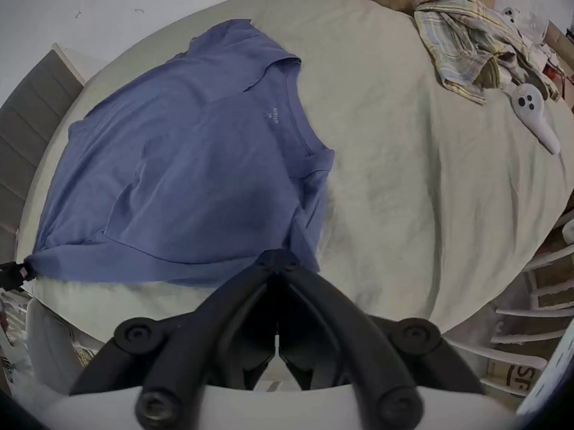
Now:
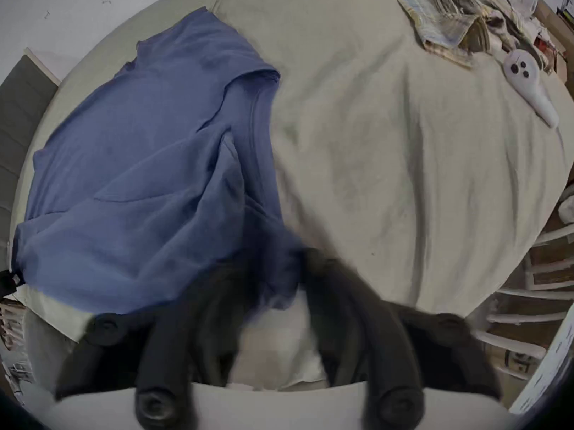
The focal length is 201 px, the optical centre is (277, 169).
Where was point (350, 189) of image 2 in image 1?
[381, 206]
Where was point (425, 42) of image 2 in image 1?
[444, 81]
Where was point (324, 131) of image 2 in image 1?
[360, 157]
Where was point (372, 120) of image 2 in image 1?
[399, 149]
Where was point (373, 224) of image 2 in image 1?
[400, 235]
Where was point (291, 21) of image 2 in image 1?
[327, 54]
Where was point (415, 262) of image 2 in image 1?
[433, 268]
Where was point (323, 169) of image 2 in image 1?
[360, 189]
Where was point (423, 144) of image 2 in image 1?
[441, 171]
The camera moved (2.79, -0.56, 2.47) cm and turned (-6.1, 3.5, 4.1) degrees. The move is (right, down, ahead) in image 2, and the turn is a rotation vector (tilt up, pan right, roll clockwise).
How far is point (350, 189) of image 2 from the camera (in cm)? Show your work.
Match in image 1: (381, 206)
Lens distortion: too large to triangulate
Estimated depth ≈ 13.2 cm
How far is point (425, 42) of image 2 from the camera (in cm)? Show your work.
Match in image 1: (444, 81)
Lens distortion: too large to triangulate
Estimated depth ≈ 17.7 cm
